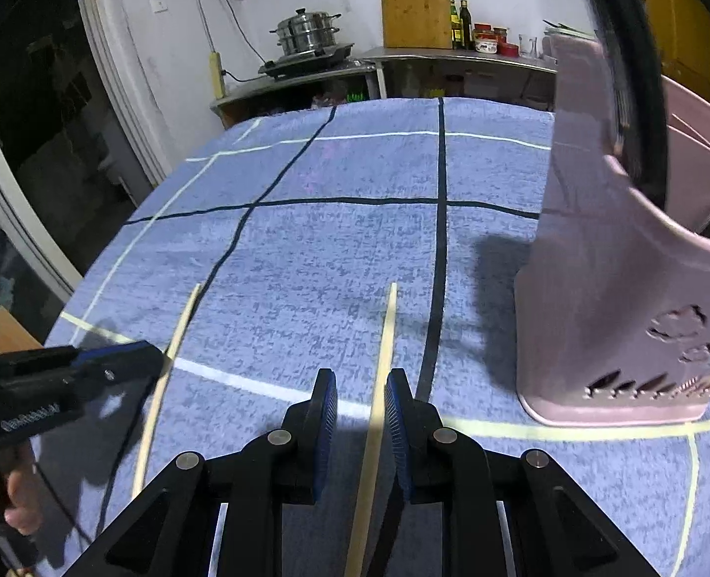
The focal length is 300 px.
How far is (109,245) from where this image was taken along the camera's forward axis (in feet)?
0.99

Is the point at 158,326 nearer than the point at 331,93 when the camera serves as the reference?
Yes

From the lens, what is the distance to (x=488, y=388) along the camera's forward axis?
0.12 meters

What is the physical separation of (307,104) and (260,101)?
0.786 feet

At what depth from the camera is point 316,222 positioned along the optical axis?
0.23m

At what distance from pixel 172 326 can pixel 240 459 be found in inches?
6.27

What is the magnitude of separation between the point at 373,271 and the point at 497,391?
0.10 metres

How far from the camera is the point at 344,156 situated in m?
0.30

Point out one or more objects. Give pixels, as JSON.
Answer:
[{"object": "pink holder", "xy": [623, 288]}]

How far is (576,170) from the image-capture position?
2.93 inches

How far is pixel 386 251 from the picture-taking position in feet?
0.64

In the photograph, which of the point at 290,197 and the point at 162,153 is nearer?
the point at 290,197

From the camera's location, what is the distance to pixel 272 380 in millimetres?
149

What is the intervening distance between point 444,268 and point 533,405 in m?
0.09

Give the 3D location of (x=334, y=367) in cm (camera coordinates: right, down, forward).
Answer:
(-1.0, 3.9, 14.8)

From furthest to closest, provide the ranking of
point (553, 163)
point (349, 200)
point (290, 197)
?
1. point (290, 197)
2. point (349, 200)
3. point (553, 163)

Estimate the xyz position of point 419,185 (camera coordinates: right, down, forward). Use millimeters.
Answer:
(53, -85, 236)

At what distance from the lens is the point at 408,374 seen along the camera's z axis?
0.453ft
